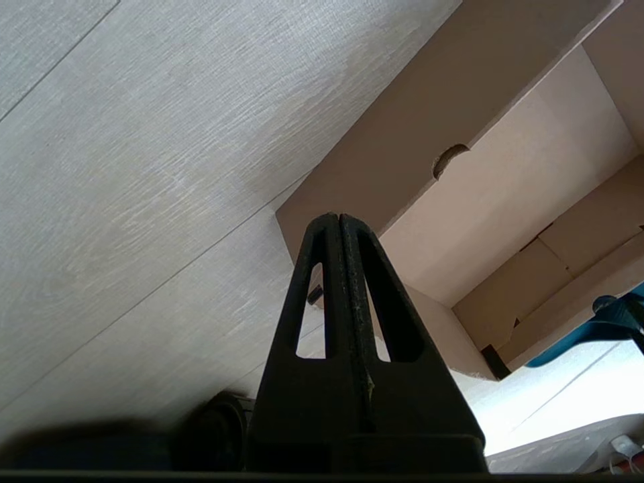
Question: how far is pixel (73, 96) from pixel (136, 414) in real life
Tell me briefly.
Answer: Just about 40.3 cm.

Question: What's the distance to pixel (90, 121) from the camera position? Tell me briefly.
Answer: The camera is 31.0 cm from pixel (90, 121).

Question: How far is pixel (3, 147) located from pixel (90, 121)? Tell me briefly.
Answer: They're about 6.5 cm apart.

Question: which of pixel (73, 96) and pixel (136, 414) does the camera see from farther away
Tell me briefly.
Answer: Pixel (136, 414) sits farther back.

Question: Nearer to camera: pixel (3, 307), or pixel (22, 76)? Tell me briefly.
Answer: Should be pixel (22, 76).

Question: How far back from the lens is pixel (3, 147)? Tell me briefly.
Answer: 30.3 cm, roughly.

